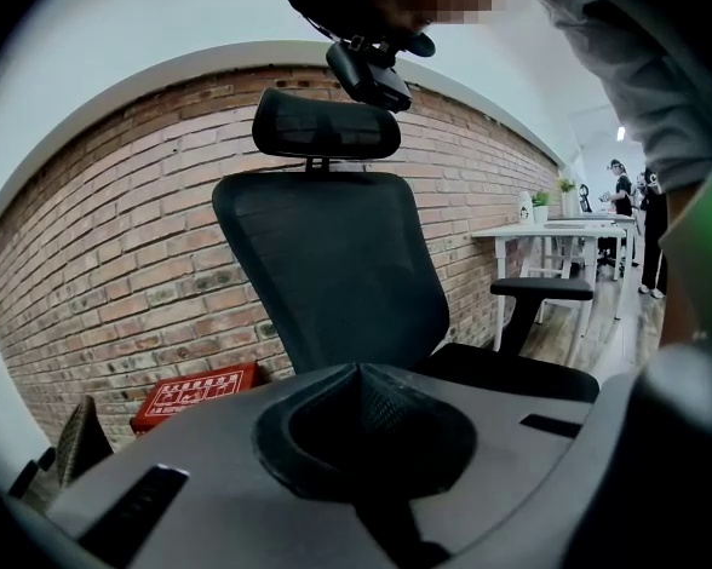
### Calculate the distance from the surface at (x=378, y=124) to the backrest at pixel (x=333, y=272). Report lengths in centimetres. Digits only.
40.3

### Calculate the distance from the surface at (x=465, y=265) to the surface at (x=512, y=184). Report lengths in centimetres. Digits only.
78.3

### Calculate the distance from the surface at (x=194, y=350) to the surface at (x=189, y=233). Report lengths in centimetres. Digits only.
36.8

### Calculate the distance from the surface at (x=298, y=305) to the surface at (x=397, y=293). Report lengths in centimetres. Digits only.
24.4

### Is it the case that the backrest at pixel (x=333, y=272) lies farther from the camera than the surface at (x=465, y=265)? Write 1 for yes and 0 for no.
0

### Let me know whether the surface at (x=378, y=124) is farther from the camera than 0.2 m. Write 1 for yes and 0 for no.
1

